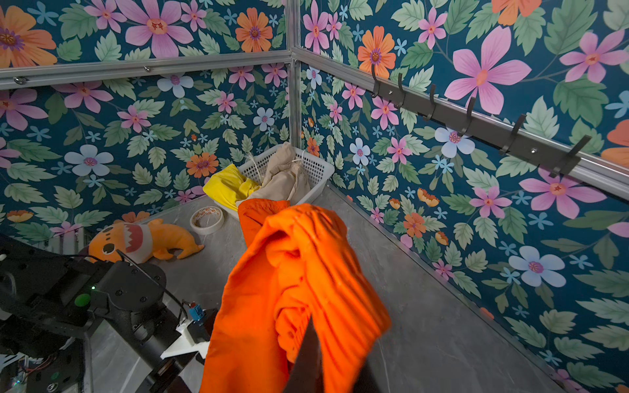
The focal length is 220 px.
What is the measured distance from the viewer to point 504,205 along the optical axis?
1.497ft

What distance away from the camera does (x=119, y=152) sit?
621 millimetres

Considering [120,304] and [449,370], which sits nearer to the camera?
[120,304]

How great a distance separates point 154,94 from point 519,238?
0.96m

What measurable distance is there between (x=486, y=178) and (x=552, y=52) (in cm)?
21.9

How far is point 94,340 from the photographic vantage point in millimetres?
454

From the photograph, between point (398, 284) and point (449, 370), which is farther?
point (398, 284)

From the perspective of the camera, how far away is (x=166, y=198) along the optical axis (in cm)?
77.0

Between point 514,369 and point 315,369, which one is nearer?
point 315,369

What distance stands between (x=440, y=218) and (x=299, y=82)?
0.66 m

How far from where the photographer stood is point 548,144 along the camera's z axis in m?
0.34

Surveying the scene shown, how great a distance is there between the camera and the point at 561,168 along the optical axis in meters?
0.34

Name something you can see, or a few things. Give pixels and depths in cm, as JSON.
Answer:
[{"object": "beige shorts", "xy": [282, 177], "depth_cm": 68.7}, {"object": "yellow shorts", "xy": [228, 185], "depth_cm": 62.8}, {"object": "orange plush fish", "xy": [146, 240], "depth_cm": 55.2}]

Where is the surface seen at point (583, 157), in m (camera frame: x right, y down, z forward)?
(0.382, -0.046, 0.329)

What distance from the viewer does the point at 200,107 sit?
2.291 feet

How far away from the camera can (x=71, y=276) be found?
0.960ft

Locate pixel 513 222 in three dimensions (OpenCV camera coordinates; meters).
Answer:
(0.379, 0.063, 0.454)

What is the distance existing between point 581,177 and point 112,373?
87.4cm
